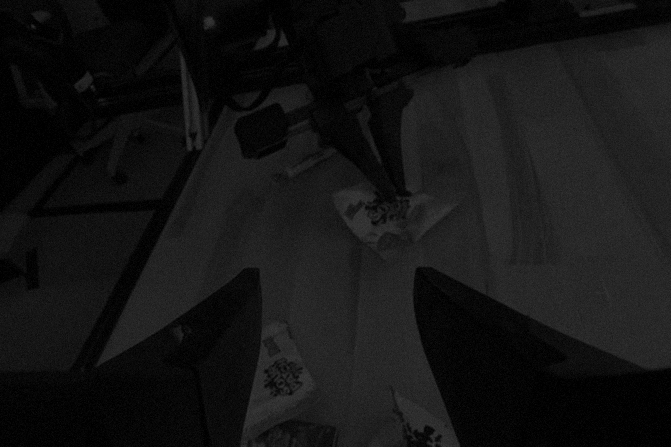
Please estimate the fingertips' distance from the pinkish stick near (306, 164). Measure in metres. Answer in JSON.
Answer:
{"result_m": 0.281}
